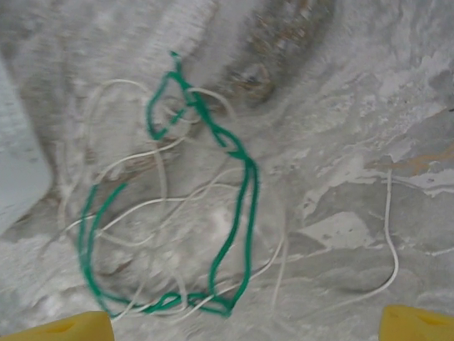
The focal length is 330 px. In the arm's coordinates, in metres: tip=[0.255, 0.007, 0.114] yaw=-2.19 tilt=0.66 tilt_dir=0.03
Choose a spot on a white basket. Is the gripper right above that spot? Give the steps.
White basket: pixel (12, 171)
Where the gripper would land: (318, 275)
Gap right in the image ≈ -0.190 m
Gap up in the image ≈ 0.067 m
Image right, in the arm's axes = (cos(yaw), sin(yaw)) = (cos(-2.19), sin(-2.19)) = (-0.580, -0.814)
Image up, in the arm's axes = (-sin(yaw), cos(yaw)) = (0.814, -0.580)
Move = gap right × image right + gap up × image up = -0.190 × (-0.580, -0.814) + 0.067 × (0.814, -0.580) = (0.165, 0.116) m
New position = tip + move = (0.255, 0.007) + (0.165, 0.116) = (0.420, 0.123) m
Distance to move = √(0.165² + 0.116²) = 0.202 m
Lined up (within 0.02 m)? 0.202 ≥ 0.02, so no
